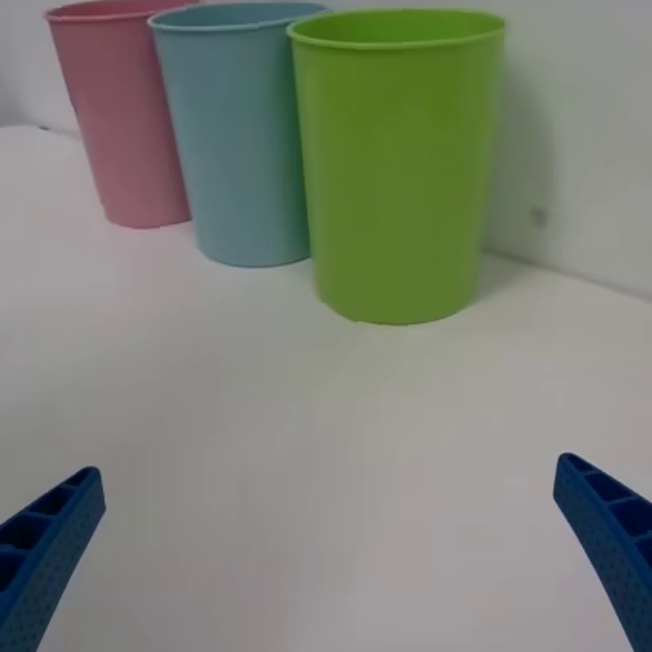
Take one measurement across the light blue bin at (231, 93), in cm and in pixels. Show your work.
Actual size ≈ 26.3 cm
Opposite edges: (236, 3), (236, 265)
Size in the image = 265 - 3 = 262 px
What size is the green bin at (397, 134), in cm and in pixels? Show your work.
Actual size ≈ 26.4 cm
Opposite edges: (395, 9), (395, 323)
Size in the image = 323 - 9 = 314 px
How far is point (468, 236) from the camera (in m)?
0.482
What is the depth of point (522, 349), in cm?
47.1
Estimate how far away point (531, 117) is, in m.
0.514
